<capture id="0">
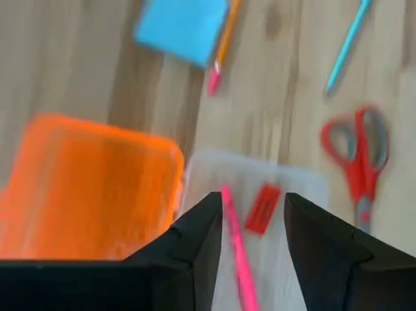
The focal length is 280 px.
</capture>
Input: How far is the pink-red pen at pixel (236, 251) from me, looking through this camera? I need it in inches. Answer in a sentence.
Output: Its depth is about 11.1 inches.
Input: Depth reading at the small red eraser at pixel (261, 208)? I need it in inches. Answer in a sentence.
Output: I'd say 10.9 inches.
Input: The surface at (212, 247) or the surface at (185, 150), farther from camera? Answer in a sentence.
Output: The surface at (185, 150) lies farther out.
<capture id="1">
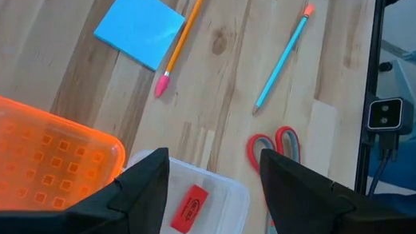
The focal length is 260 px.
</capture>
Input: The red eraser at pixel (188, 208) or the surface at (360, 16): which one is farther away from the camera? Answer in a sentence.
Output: My answer is the surface at (360, 16).
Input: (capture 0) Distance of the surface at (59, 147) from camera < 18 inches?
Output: Yes.
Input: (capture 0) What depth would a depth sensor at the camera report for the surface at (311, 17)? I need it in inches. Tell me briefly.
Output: Maybe 12.3 inches.
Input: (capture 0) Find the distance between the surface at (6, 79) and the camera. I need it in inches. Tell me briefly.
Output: Estimated at 11.3 inches.
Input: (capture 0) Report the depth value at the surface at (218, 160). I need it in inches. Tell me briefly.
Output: Depth: 11.3 inches.
